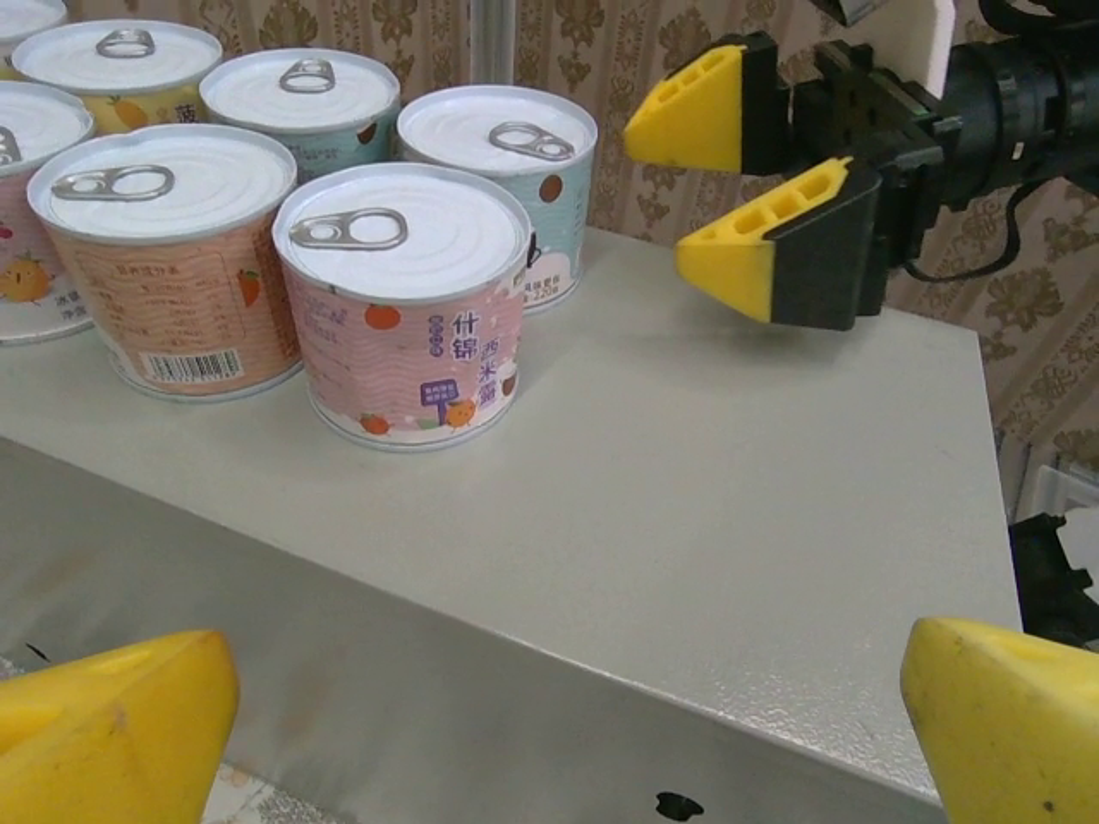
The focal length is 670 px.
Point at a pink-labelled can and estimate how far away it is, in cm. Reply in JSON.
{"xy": [402, 253], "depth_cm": 19.2}
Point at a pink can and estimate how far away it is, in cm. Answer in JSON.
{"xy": [43, 121], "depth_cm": 22.7}
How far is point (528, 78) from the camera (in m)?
0.867
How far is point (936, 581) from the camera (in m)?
0.196
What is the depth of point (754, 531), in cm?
20.5
